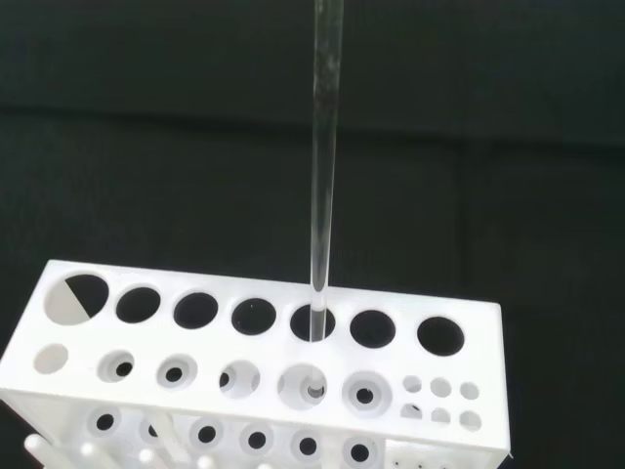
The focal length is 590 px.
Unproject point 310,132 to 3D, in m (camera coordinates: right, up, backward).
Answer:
(-0.004, 0.084, -0.489)

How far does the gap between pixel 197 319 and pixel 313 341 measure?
60 mm

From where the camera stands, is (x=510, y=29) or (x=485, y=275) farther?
(x=510, y=29)

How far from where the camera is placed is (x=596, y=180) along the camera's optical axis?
45.2 centimetres

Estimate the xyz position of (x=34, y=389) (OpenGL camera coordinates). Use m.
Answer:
(-0.123, -0.068, -0.265)

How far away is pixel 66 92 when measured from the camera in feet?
1.719

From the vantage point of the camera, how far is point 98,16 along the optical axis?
23.41 inches

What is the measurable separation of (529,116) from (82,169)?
36.2cm

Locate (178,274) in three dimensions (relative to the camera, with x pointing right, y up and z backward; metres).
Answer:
(-0.069, -0.020, -0.301)

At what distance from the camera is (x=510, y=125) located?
1.606 ft

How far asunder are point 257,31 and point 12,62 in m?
0.226

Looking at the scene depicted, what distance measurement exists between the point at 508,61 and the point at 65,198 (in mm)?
394

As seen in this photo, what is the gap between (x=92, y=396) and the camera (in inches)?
10.32

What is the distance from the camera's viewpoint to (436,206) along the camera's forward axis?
43.9 centimetres

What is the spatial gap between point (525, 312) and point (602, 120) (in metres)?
0.205

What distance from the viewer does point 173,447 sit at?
0.996 feet

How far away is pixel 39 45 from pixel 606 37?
53.1 centimetres

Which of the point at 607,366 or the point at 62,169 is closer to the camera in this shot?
the point at 607,366

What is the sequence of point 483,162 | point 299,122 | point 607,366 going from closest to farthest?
1. point 607,366
2. point 483,162
3. point 299,122

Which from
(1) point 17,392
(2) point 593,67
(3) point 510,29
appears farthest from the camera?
(3) point 510,29

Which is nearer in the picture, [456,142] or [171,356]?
[171,356]

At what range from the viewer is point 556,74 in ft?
1.732

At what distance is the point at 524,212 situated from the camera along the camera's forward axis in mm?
434
